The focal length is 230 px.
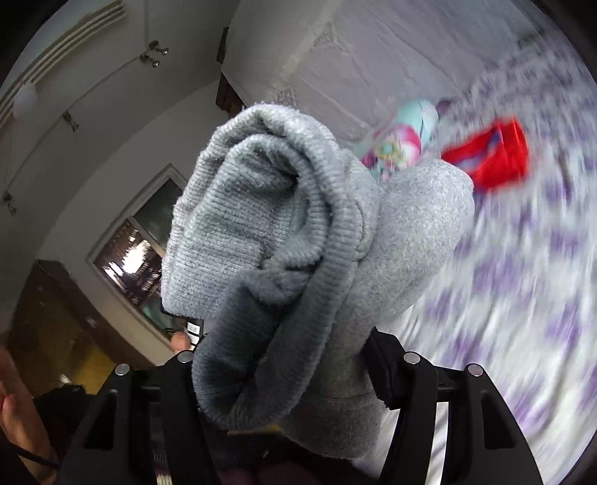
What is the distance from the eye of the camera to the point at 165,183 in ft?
5.606

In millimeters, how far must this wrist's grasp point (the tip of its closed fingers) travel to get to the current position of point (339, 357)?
47

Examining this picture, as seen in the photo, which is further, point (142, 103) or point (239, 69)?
point (142, 103)

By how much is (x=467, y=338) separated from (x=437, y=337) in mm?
39

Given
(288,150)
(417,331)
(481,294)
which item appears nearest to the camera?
(288,150)

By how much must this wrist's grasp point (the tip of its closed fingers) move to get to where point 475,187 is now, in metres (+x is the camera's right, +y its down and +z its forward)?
(0.295, -0.147, 0.164)

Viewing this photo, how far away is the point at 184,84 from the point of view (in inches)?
58.74

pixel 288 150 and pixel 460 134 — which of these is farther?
pixel 460 134

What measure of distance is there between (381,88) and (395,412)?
1.021 meters

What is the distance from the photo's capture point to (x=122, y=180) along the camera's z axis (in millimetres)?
1505

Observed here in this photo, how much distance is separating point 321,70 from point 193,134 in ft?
4.715

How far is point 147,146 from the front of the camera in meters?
1.560

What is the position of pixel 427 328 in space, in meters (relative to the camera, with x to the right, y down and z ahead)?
(0.149, 0.088, 0.228)

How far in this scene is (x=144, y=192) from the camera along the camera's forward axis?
1.618 meters

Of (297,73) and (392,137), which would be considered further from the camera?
(297,73)

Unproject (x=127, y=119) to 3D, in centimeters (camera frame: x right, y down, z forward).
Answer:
(-149.7, -116.0, 131.7)

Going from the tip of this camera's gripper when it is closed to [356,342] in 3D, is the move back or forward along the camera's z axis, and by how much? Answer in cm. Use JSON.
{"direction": "back", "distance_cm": 4.3}

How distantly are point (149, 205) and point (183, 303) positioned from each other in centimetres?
208.7

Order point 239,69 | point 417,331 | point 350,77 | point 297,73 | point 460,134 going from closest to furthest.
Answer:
point 417,331
point 460,134
point 350,77
point 297,73
point 239,69

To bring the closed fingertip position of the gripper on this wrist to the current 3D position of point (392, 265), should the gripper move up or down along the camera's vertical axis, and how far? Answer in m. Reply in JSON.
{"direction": "up", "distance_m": 0.032}

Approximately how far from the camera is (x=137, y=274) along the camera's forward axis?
1.671m

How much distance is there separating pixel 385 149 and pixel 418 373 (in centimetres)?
64.4

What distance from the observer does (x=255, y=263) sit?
87mm

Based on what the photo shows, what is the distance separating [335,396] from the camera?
0.281 feet

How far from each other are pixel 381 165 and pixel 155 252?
1896 millimetres

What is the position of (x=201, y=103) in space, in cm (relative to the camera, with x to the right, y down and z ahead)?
(-92.9, -142.5, 170.1)

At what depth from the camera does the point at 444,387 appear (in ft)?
0.202
